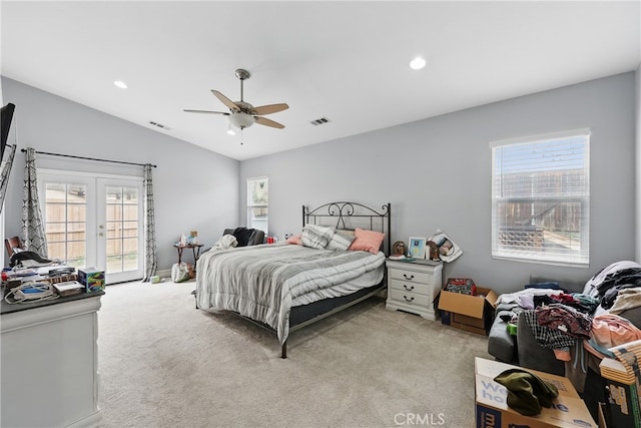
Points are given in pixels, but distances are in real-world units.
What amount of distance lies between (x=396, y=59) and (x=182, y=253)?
18.5 ft

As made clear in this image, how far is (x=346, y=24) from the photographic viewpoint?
2268 mm

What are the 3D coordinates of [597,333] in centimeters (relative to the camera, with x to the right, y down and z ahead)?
(164, 71, 155)

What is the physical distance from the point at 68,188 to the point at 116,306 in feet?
7.74

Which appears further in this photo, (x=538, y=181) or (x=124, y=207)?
(x=124, y=207)

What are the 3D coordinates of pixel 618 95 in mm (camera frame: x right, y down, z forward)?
(2988, -1185, 2623)

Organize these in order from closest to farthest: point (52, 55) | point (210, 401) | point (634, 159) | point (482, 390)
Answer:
point (482, 390) → point (210, 401) → point (634, 159) → point (52, 55)

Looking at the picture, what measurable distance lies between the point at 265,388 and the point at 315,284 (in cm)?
102

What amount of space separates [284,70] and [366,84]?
974mm

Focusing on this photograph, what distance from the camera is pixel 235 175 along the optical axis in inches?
275

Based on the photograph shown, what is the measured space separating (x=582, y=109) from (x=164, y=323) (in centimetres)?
534

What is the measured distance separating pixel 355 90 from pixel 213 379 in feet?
11.1

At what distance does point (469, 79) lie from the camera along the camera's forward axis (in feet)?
9.43

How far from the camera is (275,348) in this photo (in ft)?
8.52

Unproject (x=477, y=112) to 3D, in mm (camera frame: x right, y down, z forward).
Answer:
(2061, -1330, 3439)

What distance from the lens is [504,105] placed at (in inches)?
127

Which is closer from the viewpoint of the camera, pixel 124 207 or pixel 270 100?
pixel 270 100

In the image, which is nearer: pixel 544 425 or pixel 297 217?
pixel 544 425

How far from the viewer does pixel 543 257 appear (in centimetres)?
303

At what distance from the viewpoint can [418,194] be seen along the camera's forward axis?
394 centimetres

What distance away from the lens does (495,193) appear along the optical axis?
3.31m

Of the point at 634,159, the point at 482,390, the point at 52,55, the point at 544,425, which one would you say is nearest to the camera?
the point at 544,425

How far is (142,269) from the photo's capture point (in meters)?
5.36
